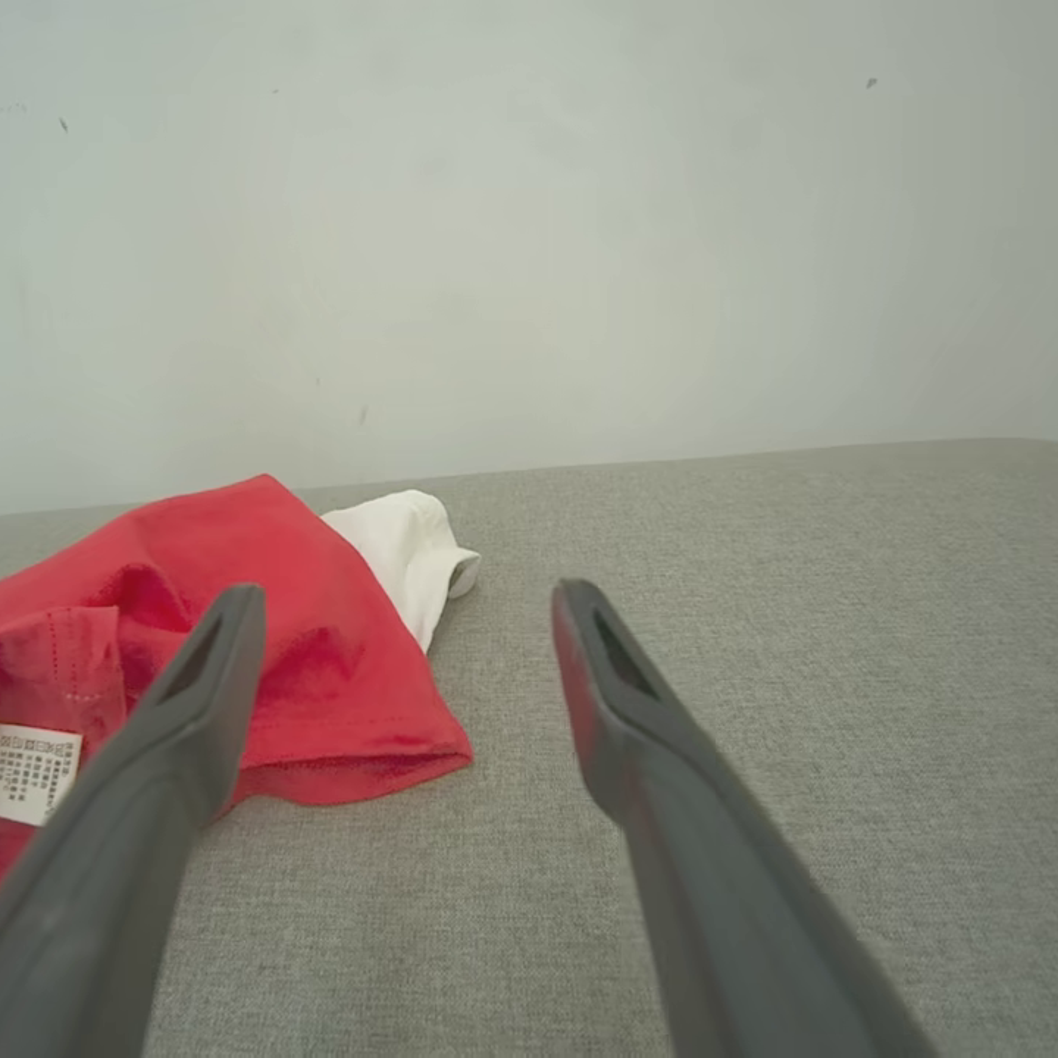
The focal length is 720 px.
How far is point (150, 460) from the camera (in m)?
0.654
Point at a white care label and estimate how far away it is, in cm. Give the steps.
Pixel: (18, 758)
Edge pixels: (13, 818), (26, 726)
Size in the image = √((26 − 13)² + (818 − 726)²) = 93 px
Actual size ≈ 2.6 cm
Depth = focal length × actual size ÷ size in the image = 720 × 2.6 ÷ 93 = 20.1 cm
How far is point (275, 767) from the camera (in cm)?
22.9
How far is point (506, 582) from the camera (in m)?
0.325
